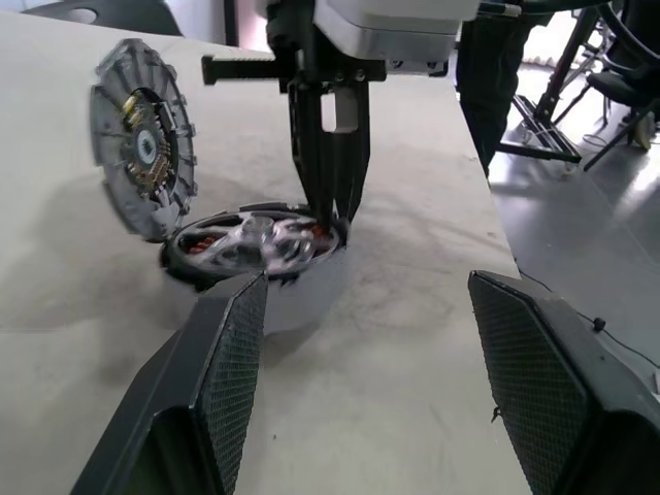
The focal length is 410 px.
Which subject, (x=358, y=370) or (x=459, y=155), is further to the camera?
(x=459, y=155)

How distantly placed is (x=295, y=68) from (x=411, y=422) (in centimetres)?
16.8

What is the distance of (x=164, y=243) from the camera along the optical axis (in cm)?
19.5

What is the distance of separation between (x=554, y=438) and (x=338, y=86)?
16.3 centimetres

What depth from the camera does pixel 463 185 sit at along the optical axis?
36.5cm

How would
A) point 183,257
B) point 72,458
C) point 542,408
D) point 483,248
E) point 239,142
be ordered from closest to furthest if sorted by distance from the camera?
1. point 542,408
2. point 72,458
3. point 183,257
4. point 483,248
5. point 239,142

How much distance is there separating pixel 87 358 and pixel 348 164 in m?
0.151

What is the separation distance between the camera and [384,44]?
0.128 meters

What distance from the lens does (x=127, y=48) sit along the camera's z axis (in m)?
0.158

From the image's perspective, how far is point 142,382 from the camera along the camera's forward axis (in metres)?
0.064

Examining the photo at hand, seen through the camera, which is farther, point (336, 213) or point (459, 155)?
point (459, 155)

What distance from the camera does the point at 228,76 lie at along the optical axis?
0.619 ft

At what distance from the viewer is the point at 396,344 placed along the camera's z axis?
0.214m

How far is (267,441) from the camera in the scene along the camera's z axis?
0.165 metres

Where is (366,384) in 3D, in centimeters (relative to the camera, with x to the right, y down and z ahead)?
(1.7, 6.3, 19.2)

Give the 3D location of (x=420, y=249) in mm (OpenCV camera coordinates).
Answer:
(63, -1, 283)

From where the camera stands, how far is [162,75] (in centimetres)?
18.6

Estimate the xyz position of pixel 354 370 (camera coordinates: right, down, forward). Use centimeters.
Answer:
(1.2, 5.9, 19.8)

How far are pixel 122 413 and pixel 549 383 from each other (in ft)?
0.223

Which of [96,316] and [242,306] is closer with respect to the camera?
[242,306]

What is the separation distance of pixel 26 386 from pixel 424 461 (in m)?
0.170

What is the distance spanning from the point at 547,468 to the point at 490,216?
0.937 ft

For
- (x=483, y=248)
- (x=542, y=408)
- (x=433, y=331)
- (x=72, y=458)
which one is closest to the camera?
(x=542, y=408)
